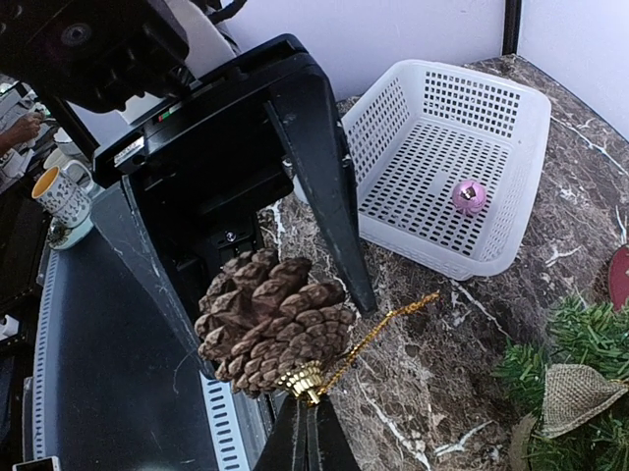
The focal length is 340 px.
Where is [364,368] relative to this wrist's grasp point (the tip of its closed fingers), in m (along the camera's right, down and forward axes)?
(0.065, 0.096, 0.261)

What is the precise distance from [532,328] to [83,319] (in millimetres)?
673

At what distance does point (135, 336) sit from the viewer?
44.4 cm

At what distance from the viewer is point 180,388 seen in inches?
15.16

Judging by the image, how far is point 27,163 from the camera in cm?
88.0

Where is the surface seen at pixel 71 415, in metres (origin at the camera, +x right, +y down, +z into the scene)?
(-0.366, 0.280, 0.386)

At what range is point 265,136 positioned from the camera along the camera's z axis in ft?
0.422

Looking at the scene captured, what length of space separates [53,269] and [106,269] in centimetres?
18.6

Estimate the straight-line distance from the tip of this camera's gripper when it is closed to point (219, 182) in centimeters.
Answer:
9.6

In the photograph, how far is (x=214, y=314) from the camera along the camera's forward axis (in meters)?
0.091

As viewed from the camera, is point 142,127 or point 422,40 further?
point 422,40

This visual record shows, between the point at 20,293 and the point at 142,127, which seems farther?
the point at 20,293

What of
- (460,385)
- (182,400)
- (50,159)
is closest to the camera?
(460,385)

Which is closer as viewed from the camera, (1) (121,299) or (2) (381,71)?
(1) (121,299)

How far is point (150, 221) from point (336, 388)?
1.013 feet

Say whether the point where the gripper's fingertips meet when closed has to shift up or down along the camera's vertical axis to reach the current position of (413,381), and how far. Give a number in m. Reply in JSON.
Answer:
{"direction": "down", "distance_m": 0.107}

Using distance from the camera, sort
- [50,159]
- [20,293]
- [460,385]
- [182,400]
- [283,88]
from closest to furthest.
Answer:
[283,88] < [460,385] < [182,400] < [20,293] < [50,159]

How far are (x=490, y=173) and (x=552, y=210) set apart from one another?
112 millimetres

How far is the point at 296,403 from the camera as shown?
0.271 ft

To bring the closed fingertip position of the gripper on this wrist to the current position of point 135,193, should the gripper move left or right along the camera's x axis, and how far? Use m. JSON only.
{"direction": "left", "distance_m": 0.061}

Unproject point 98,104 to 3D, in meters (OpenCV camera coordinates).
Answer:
(-0.058, -0.037, 0.077)

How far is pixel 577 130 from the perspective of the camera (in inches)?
18.30

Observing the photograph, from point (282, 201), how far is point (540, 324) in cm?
40.4

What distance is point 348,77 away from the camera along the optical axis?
654mm

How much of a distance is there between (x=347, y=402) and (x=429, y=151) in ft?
1.287

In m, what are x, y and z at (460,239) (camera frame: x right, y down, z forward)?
(0.202, 0.005, 0.408)

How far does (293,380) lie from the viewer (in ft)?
0.276
